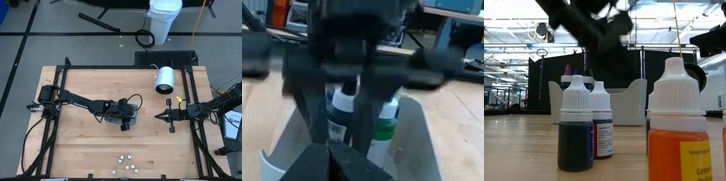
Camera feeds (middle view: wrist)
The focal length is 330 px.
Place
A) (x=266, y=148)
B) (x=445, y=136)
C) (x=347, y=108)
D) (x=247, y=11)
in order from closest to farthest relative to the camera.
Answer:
(x=347, y=108), (x=266, y=148), (x=445, y=136), (x=247, y=11)

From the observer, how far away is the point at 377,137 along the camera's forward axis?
329 millimetres

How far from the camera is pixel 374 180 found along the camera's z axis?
77 mm

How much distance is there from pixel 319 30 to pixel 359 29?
3.0 centimetres

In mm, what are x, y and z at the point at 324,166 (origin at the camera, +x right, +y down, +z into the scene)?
(-10, 19, 83)

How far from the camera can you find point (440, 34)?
8.614 feet

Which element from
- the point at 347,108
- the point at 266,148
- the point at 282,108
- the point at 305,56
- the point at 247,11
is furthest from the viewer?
the point at 247,11

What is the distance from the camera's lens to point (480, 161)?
47.6 centimetres

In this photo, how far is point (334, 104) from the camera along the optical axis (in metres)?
0.329

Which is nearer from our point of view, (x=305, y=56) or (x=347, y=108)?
(x=305, y=56)

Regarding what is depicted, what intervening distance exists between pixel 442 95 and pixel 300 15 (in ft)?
5.737

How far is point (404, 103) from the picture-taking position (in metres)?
0.393

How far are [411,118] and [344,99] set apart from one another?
0.319 feet

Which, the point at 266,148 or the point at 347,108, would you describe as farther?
the point at 266,148

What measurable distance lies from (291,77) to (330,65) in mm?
36

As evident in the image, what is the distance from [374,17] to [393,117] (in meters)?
0.127

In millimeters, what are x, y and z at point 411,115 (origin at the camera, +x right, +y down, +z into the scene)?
(52, 29, 390)

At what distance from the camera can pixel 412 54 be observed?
0.289 m

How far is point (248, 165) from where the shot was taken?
343 millimetres

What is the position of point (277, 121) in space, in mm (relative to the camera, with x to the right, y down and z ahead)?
(-116, 42, 439)

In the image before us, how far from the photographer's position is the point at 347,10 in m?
0.218

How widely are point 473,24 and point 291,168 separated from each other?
8.273 ft

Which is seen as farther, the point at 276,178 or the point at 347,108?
the point at 347,108
